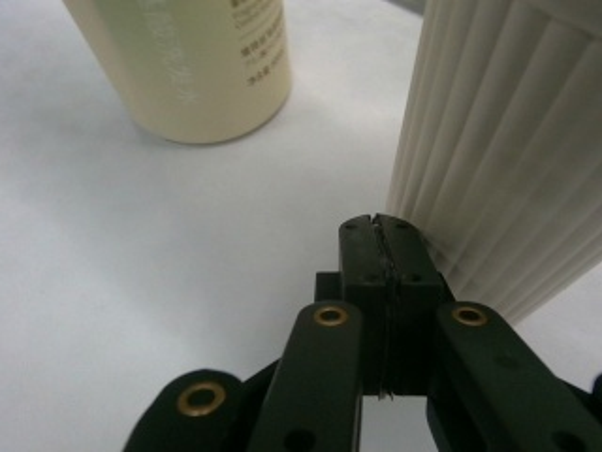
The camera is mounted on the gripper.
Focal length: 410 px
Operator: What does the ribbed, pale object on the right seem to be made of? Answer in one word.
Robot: Plastic
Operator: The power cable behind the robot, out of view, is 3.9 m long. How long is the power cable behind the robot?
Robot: The power cable behind the robot is 3.9 m long.
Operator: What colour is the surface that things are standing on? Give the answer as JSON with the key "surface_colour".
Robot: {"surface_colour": "white"}
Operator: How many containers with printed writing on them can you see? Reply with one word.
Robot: One
Operator: camera to the green bottle at x=202, y=64 distance pls
Answer in inches.
Robot: 5.8
Operator: Tell me how much more distant the point at x=303, y=213 is than the point at x=371, y=413. Answer in inches.
Robot: 1.5
